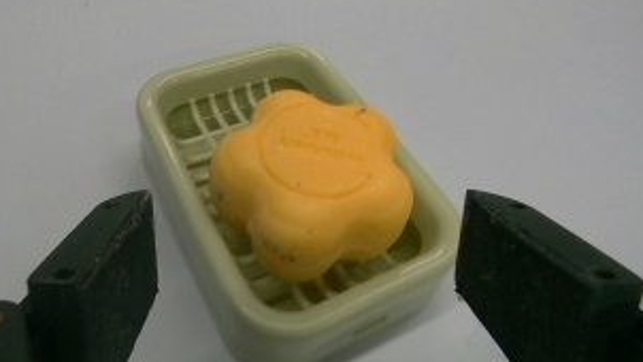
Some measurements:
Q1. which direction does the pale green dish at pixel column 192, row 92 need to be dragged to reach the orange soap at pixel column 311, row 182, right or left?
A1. right

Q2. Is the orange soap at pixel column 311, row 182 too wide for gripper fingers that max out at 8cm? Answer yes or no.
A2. No

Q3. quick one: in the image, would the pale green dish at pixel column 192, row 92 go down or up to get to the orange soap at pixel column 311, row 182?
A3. down

